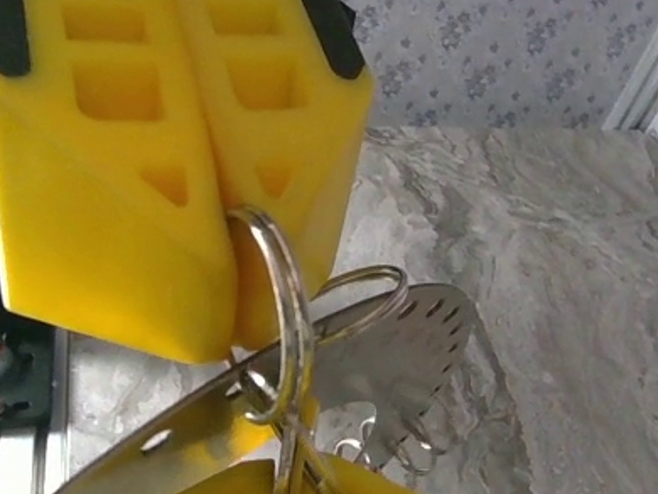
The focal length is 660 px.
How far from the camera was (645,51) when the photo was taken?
0.87m

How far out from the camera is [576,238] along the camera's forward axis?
681mm

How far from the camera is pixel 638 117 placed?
0.92 metres

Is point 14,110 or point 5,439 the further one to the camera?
point 5,439

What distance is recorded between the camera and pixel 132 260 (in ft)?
0.23

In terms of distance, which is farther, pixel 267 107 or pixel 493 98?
pixel 493 98

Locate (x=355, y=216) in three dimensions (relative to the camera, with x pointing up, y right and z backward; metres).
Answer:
(0.029, 0.024, -0.638)

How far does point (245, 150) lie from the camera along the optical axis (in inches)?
2.99

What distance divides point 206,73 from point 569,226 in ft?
2.18

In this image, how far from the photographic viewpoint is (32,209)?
2.92 inches

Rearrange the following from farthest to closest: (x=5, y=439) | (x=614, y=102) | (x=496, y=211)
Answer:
(x=614, y=102)
(x=496, y=211)
(x=5, y=439)

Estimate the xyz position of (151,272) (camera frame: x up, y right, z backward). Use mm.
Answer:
(-3, -20, -71)

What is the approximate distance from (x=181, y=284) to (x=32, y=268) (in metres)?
0.02

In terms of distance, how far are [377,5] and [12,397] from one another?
1.794 feet

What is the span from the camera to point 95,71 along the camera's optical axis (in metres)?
0.08

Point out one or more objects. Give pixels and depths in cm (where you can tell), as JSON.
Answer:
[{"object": "flat toothed blade", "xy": [410, 346]}, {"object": "long perforated metal strip", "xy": [122, 467], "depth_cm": 7.9}]

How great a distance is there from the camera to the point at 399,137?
2.497ft

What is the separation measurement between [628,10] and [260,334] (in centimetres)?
88.6
